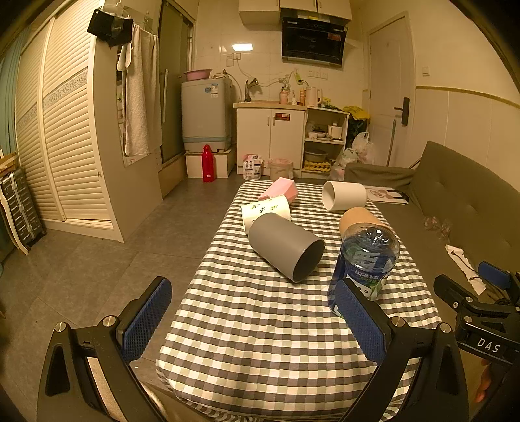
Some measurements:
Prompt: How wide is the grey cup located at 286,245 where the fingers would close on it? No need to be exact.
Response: 6 centimeters or so.

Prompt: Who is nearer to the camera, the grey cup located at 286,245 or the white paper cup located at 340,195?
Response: That would be the grey cup.

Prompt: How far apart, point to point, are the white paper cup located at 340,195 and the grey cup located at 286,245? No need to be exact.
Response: ~25 centimeters

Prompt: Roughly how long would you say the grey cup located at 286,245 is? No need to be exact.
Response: I'd guess 12 centimeters.

